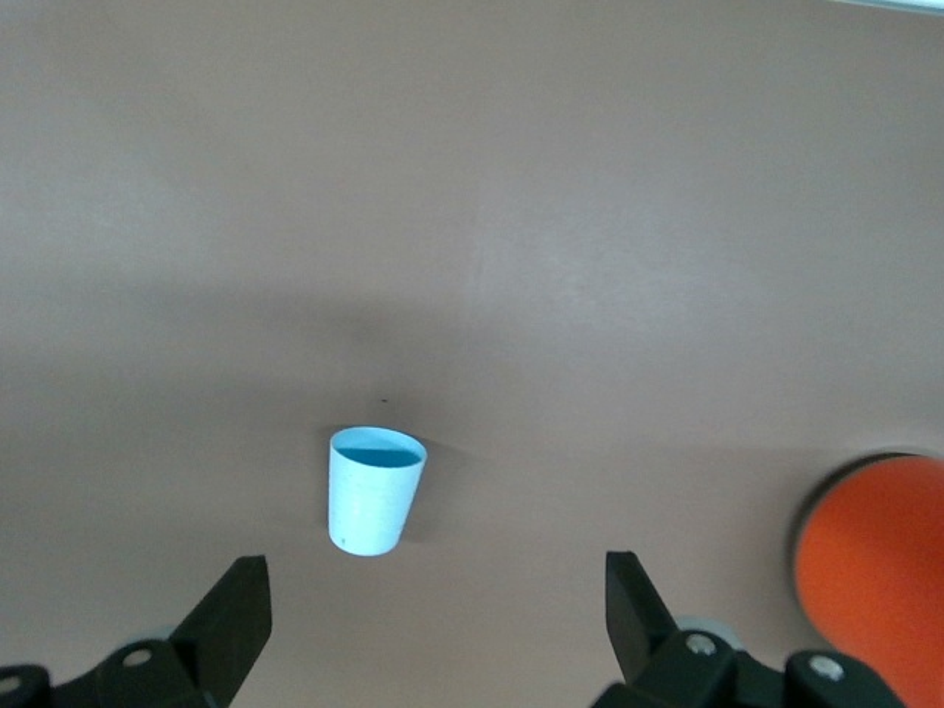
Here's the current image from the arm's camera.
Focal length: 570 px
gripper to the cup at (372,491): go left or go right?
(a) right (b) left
b
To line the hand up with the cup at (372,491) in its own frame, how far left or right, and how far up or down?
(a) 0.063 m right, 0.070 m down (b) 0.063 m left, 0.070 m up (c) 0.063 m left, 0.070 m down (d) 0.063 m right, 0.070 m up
c
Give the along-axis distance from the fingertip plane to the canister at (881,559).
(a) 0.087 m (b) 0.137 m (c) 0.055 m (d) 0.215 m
d
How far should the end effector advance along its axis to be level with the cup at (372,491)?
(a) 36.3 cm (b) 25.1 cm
b
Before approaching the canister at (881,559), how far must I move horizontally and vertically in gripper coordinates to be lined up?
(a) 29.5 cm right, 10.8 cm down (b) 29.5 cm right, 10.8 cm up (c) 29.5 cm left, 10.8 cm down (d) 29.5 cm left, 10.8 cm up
a
